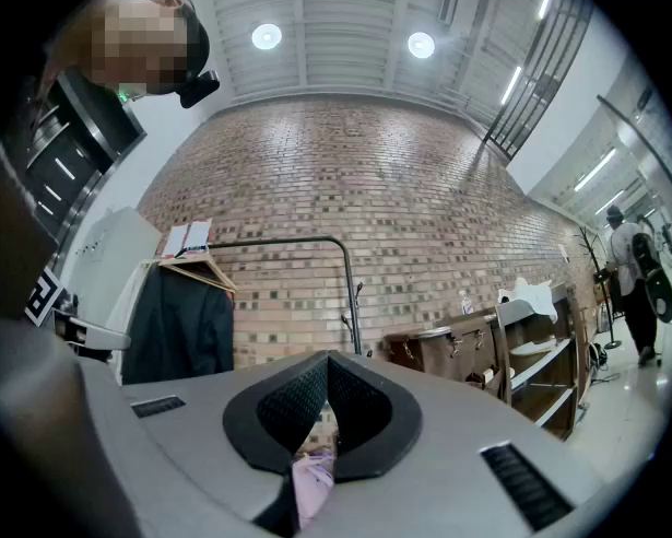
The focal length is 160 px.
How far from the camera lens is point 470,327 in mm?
443

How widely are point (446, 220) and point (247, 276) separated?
5.123 feet

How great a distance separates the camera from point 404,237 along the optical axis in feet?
3.655

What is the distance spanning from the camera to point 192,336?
571 millimetres

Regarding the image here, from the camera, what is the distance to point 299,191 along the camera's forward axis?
123.5 centimetres

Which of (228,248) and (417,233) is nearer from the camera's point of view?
(228,248)

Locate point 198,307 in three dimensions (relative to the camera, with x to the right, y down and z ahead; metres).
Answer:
(-0.650, 0.186, 0.637)

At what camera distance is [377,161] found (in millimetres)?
1462

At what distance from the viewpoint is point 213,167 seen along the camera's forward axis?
1372mm

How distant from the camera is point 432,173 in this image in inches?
57.70

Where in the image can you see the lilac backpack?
(313,480)

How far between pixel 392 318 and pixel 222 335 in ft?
2.989

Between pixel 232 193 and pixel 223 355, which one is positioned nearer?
pixel 223 355

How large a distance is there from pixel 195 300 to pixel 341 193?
1.205 m

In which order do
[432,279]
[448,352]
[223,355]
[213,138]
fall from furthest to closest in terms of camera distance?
[213,138] → [432,279] → [223,355] → [448,352]

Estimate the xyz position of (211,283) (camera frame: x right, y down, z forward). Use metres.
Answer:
(-0.662, 0.080, 0.754)

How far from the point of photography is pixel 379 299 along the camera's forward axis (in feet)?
3.081

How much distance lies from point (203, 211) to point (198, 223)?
0.424ft
